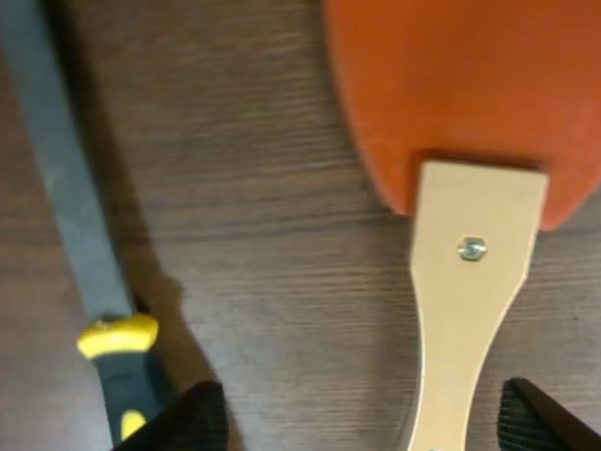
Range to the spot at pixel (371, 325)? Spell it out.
Seventeen centimetres
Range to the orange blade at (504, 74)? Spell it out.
Thirteen centimetres
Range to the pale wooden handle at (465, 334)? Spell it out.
Fifteen centimetres
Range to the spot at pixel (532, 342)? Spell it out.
Sixteen centimetres
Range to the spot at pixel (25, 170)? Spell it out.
Eighteen centimetres
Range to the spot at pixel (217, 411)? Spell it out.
Nine centimetres
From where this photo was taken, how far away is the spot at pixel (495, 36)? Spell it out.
Thirteen centimetres
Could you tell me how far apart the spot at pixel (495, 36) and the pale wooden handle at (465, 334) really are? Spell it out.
Nine centimetres
